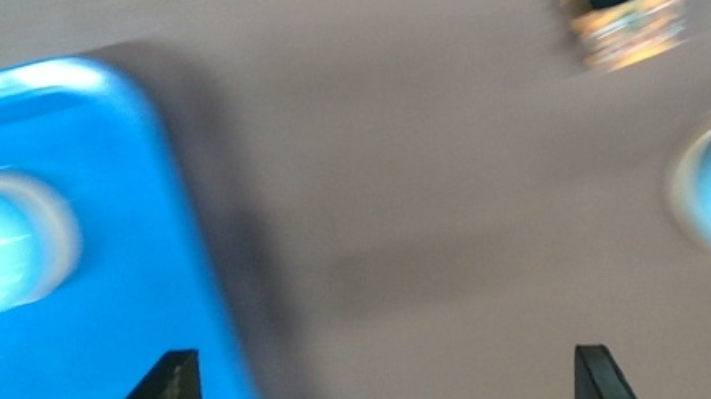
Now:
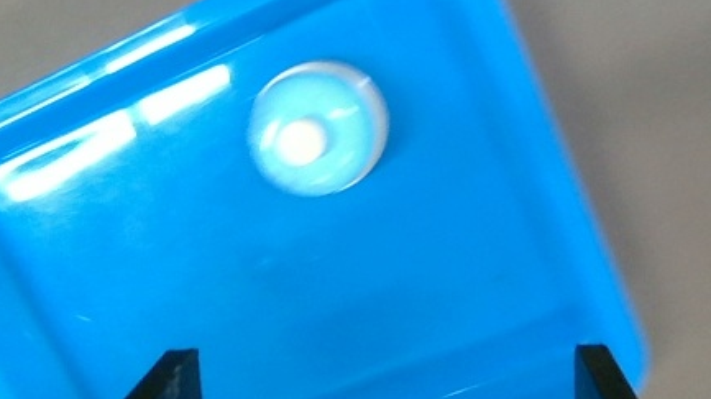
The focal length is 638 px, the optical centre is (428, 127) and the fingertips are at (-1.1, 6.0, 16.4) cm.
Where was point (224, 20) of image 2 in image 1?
out of view
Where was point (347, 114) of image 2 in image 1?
[12, 241]
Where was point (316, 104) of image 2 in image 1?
out of view
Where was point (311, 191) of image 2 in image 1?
out of view
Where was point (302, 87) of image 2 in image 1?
out of view
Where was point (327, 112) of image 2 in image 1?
out of view
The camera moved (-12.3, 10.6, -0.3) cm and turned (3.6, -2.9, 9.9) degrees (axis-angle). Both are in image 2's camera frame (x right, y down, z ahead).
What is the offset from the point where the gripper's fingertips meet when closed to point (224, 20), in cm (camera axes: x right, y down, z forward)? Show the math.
In image 1: out of view, so can't triangulate
Depth: about 28.4 cm
Right of the camera = (x - centre x) * depth / focal length = (224 - 428) * 28.4 / 638 = -9.1 cm
Down from the camera = (y - centre y) * depth / focal length = (20 - 127) * 28.4 / 638 = -4.8 cm
Offset = (right, down, depth) - fingertips = (-9.1, -4.8, 28.4) - (-1.1, 6.0, 16.4) = (-8.0, -10.8, 12.0) cm
Between the fingers? no
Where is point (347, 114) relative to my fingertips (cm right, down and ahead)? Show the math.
In image 1: (12, 241)
Lens distortion: small
Corrected for the turn = (12, 241) rotated by (-3.6, 2.9, -9.9) degrees = (79, 345)
Shift in x = 79 - 347 = -268 px
Pixels from centre = 79 - 428 = -349 px
Depth = (focal length * move right - pixels from centre * move ahead) / shift = (638 * (-12.3) - (-349) * (-0.3)) / (-268) = (-7847.4 - 104.7) / (-268) = -7952.1 / (-268) = 29.7 cm
Right of the camera = (x - centre x) * depth / focal length = (347 - 428) * 29.7 / 638 = -3.8 cm
Down from the camera = (y - centre y) * depth / focal length = (114 - 127) * 29.7 / 638 = -0.6 cm
Offset = (right, down, depth) - fingertips = (-3.8, -0.6, 29.7) - (-1.1, 6.0, 16.4) = (-2.7, -6.6, 13.3) cm
Between the fingers? no
